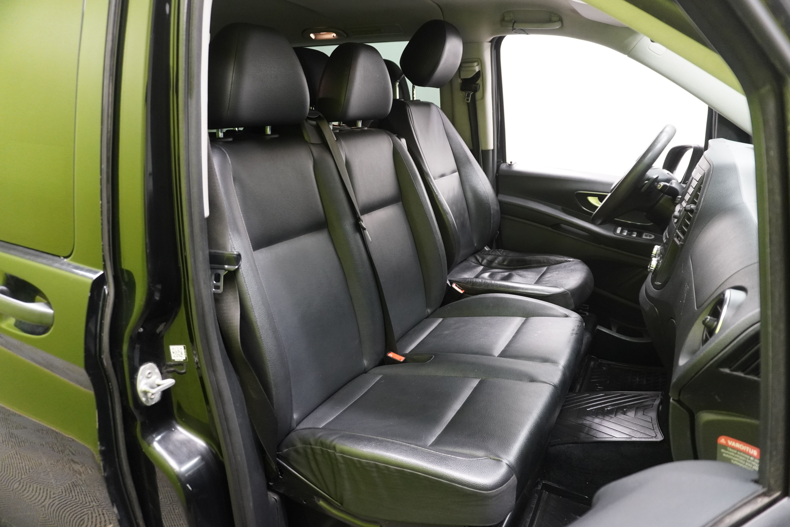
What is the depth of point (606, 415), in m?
1.499
